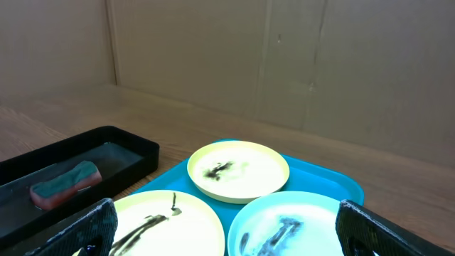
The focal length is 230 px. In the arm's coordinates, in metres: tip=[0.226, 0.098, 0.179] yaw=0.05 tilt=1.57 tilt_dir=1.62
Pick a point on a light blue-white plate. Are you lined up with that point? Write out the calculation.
Light blue-white plate: pixel (283, 225)
Spot straight below the gripper: below the picture
Offset right in the picture ≈ 0.086 m
Offset up in the picture ≈ 0.161 m
Picture right, in the arm's axes = (cos(yaw), sin(yaw)) = (cos(0.05), sin(0.05)) = (0.999, 0.050)
Picture up, in the arm's axes = (-sin(yaw), cos(yaw)) = (-0.050, 0.999)
Move = offset right * picture right + offset up * picture up = 0.086 * (0.999, 0.050) + 0.161 * (-0.050, 0.999) = (0.078, 0.165) m
Goal = tip + move = (0.226, 0.098) + (0.078, 0.165) = (0.304, 0.263) m
Length of the move = sqrt(0.078^2 + 0.165^2) = 0.183 m
Lined up (within 0.02 m)? 0.183 >= 0.02, so no
